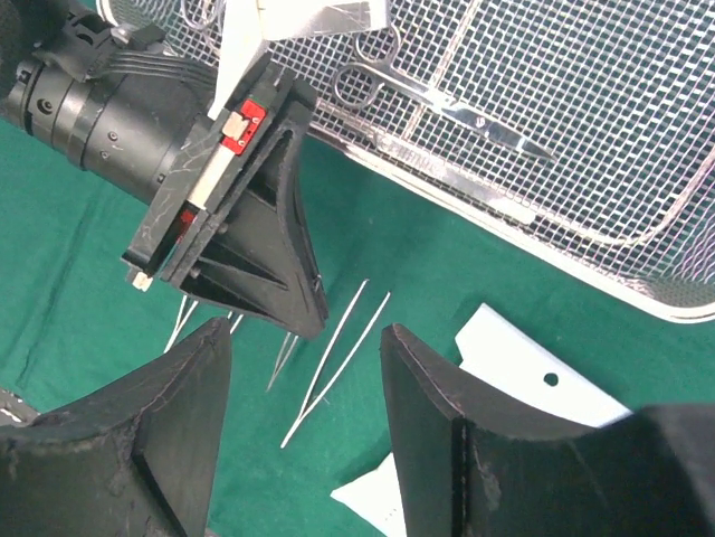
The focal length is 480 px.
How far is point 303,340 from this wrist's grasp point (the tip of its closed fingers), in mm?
182

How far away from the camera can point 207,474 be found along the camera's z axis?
11.3 centimetres

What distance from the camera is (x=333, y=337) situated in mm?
322

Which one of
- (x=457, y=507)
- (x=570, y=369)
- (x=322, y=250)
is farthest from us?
(x=322, y=250)

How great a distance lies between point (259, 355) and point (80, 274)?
5.96 inches

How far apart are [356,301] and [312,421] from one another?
92 mm

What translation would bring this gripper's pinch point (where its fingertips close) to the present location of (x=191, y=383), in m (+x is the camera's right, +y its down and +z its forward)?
(-0.018, 0.004, -0.051)

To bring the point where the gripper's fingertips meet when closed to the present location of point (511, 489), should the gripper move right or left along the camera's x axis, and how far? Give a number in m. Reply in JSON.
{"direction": "right", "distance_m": 0.034}

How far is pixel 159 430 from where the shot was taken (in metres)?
0.08

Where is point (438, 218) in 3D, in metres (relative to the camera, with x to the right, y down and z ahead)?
(0.049, -0.030, 0.303)

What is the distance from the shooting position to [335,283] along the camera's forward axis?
31.8 cm

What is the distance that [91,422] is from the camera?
0.220 feet

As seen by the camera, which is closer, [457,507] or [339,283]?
[457,507]

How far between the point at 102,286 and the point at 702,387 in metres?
0.40

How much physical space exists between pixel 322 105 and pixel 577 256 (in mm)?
177

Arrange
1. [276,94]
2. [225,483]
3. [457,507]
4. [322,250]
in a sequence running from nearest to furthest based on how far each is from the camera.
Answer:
[457,507] < [276,94] < [322,250] < [225,483]

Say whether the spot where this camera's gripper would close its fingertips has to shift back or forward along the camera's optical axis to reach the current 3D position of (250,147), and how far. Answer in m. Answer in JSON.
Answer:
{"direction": "forward", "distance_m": 0.025}

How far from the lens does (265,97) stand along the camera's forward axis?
0.17 meters

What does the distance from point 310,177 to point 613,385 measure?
22.5 cm

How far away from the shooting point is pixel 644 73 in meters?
0.28

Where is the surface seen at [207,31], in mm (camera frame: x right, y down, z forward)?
(-97, -152, 303)

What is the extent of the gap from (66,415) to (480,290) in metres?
0.26

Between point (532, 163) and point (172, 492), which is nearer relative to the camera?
point (172, 492)

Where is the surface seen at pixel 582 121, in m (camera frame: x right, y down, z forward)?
(0.125, -0.082, 0.281)

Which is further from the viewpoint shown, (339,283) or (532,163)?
(339,283)

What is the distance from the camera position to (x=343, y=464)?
33.4 centimetres

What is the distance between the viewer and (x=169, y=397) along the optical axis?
0.08 meters
